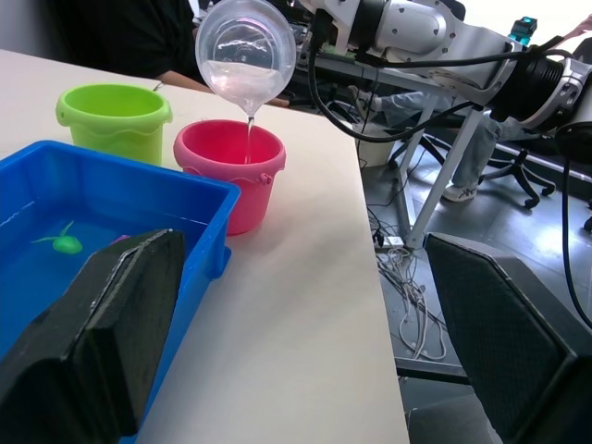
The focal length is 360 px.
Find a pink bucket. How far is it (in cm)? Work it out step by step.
Location: (210, 147)
Endpoints: (207, 121), (267, 205)
Apparent size = sqrt((267 - 207)^2 + (205 - 121)^2) = 103 px
Physical size ≈ 10.8 cm
Depth = focal length * physical size / apparent size = 360 * 10.8 / 103 = 37.7 cm
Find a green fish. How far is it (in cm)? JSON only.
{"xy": [65, 244], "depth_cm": 29.0}
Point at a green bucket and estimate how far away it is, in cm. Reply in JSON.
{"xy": [112, 119], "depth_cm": 33.6}
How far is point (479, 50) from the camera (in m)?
0.290
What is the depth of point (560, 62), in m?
0.294
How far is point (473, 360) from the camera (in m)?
0.074
